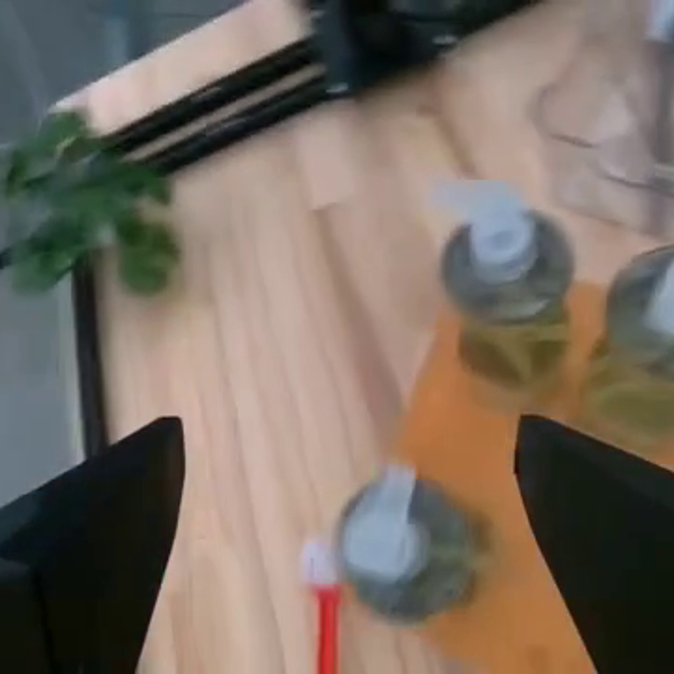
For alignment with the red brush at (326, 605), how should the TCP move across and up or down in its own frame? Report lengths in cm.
Go 0.7 centimeters right and 27.1 centimeters down.
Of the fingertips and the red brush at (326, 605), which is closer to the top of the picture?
The fingertips are nearer the top of the picture than the red brush at (326, 605).
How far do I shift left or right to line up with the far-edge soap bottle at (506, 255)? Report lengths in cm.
Something like 7.9 centimeters right.
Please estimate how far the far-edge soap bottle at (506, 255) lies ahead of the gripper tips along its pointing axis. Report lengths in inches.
Around 6.5 inches to go.
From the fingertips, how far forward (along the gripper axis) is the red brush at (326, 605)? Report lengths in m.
Looks like 0.248 meters.
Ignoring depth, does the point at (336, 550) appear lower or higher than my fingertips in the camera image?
The point at (336, 550) is lower in the camera image.
